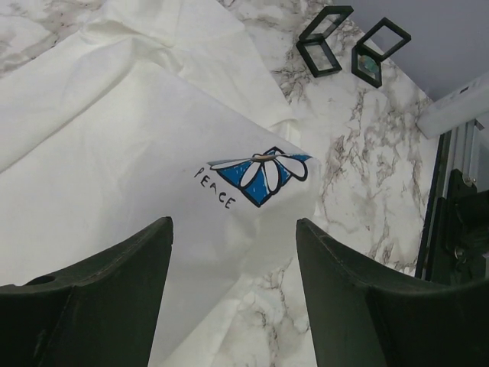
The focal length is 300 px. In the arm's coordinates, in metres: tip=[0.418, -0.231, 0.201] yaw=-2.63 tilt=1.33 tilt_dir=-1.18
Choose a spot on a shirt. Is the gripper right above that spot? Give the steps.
Shirt: pixel (114, 153)
Where the gripper would land: (187, 257)
Error right in the image ≈ -0.066 m
Error up in the image ≈ 0.117 m
Image right, in the arm's axes = (cos(yaw), sin(yaw)) = (cos(-2.63), sin(-2.63)) = (-0.872, -0.490)
Image up, in the arm's axes = (-sin(yaw), cos(yaw)) = (0.490, -0.872)
Move = error right · image right + error up · image up = -0.066 · (-0.872, -0.490) + 0.117 · (0.490, -0.872) = (0.115, -0.070) m
New position = tip + move = (0.418, -0.231) + (0.115, -0.070) = (0.533, -0.301) m
Length of the move = √(0.115² + (-0.070)²) = 0.135 m
Lined up (within 0.02 m)? 0.135 ≥ 0.02, so no
